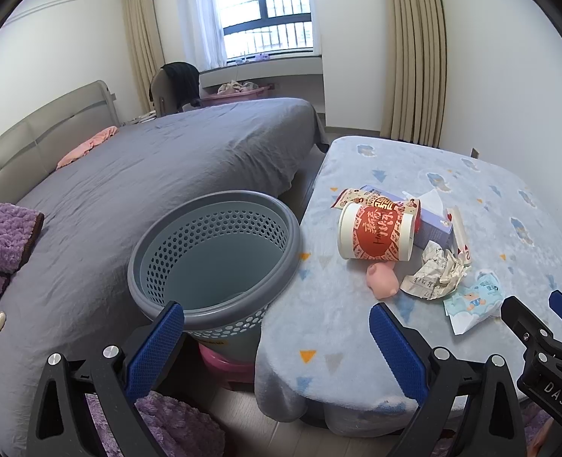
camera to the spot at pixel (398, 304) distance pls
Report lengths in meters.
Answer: 0.230 m
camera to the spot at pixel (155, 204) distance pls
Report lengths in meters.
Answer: 0.420 m
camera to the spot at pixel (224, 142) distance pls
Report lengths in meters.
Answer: 0.628 m
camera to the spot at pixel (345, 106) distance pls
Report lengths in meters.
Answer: 1.827 m
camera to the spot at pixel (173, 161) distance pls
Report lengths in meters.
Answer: 0.571 m
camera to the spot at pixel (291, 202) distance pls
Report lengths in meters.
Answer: 1.208 m
